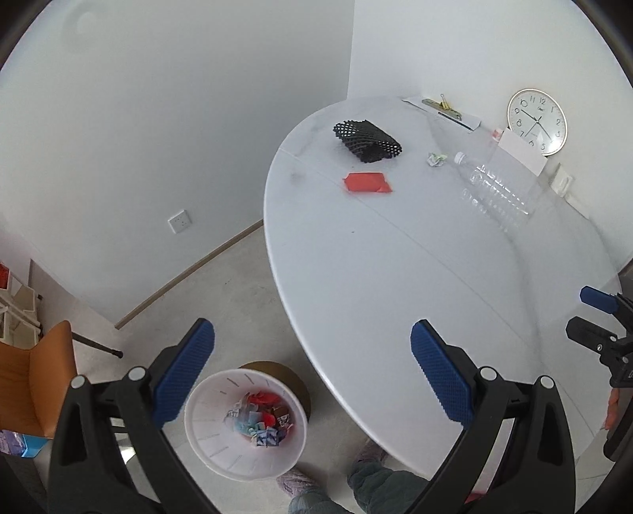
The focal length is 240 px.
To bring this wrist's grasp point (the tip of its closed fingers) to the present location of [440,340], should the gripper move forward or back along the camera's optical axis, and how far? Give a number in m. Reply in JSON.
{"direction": "back", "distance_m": 0.044}

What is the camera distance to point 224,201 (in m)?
1.064

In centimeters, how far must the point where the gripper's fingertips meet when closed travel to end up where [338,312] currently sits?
16.6

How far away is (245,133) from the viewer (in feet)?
2.947

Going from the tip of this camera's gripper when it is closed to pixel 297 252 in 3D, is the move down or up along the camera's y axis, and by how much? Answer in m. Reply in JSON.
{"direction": "up", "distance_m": 0.042}

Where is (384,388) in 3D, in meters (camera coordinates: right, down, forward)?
(0.082, 0.148, 0.237)

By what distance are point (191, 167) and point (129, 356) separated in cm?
96.6

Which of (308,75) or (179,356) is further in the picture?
(308,75)

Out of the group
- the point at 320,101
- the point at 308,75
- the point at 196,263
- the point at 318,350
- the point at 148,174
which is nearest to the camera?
the point at 318,350

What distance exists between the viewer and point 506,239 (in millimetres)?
367

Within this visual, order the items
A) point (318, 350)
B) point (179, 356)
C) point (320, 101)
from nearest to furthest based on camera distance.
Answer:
point (179, 356)
point (318, 350)
point (320, 101)

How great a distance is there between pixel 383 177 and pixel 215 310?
96.3cm

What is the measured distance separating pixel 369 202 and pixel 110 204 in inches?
34.14

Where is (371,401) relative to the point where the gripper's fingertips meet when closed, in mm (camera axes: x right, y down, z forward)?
(66, 124, 99)

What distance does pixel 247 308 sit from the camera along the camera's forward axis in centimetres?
108.7

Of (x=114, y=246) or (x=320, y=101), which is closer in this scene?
(x=114, y=246)

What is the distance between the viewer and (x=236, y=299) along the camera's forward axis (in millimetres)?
1113

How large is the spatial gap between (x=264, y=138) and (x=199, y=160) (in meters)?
0.316

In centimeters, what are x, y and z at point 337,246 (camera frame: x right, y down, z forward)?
(3.6, -1.6, 34.6)

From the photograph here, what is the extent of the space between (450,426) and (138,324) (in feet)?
4.389

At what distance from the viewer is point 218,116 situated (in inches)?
29.71

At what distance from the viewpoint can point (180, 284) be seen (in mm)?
1143

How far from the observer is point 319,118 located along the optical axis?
590mm

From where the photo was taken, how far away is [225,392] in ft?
1.662

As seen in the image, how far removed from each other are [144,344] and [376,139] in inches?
50.20

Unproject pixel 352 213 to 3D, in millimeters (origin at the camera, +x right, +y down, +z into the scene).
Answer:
(65, -71, 384)

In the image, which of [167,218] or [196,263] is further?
[196,263]
